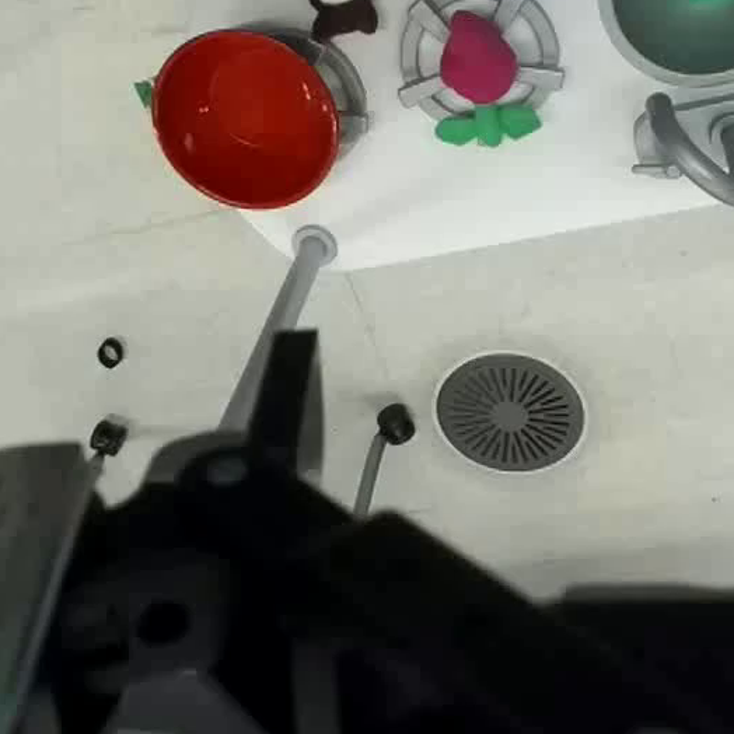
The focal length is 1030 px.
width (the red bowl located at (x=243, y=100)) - 6.3 inches
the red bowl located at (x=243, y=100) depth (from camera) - 35.7 inches
